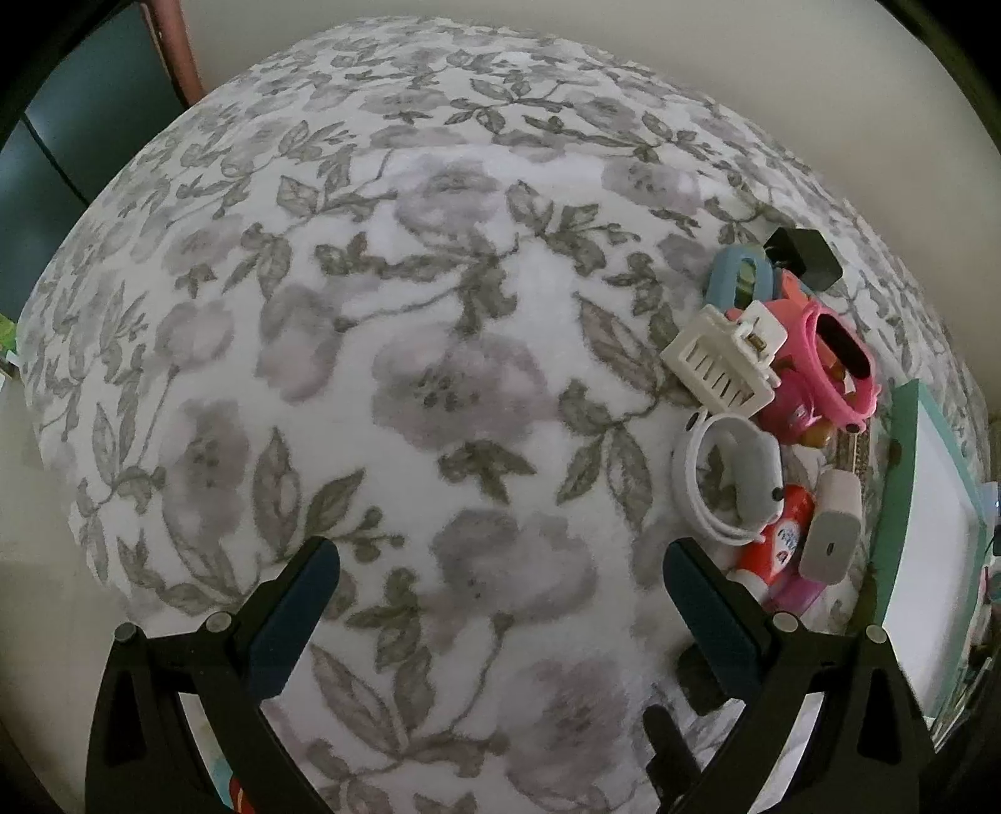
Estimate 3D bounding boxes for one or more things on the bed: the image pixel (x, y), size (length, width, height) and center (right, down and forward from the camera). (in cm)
1. white headphones: [752, 456]; [5.9, 4.5, 3.0]; [9.7, 3.0, 14.4] cm

